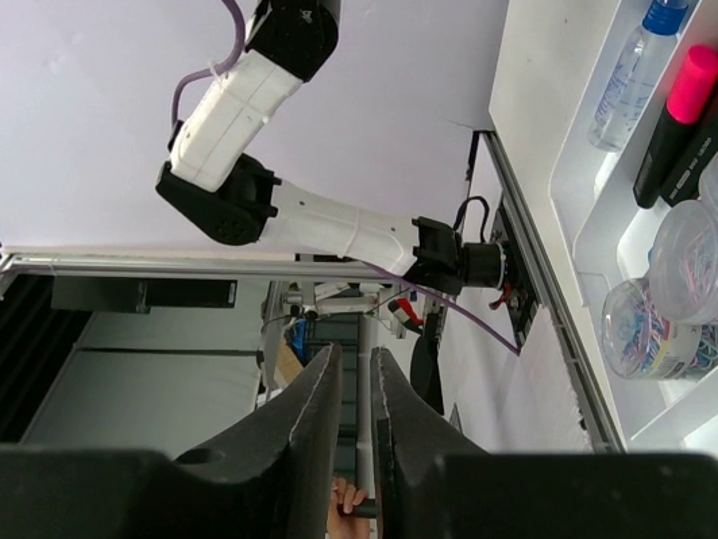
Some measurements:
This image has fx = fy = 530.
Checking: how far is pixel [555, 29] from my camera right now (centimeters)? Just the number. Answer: 59.0
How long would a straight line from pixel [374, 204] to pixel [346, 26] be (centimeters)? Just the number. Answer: 33.1
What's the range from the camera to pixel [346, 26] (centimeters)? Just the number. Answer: 83.7
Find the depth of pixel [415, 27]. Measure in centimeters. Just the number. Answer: 83.5
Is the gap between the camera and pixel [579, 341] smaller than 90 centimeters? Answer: Yes
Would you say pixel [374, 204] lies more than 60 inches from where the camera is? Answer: No
